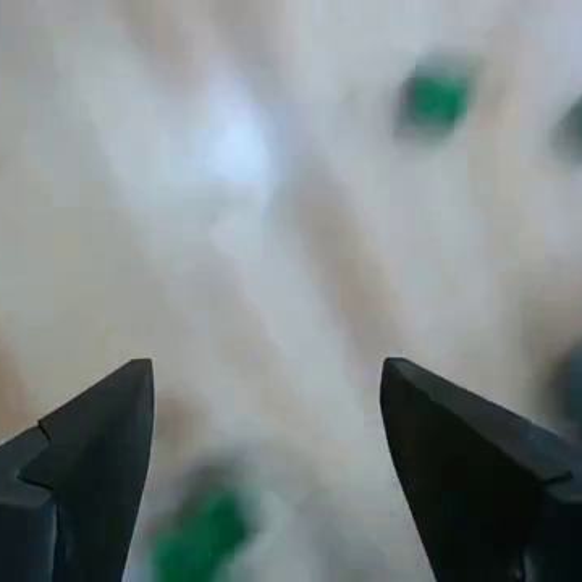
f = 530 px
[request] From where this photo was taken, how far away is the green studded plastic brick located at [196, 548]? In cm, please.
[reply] 30.9 cm
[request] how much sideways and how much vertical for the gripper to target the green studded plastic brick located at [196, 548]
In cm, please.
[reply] 2.1 cm to the left, 19.3 cm down
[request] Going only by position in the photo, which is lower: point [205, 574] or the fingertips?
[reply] point [205, 574]
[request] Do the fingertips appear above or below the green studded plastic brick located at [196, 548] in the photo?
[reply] above
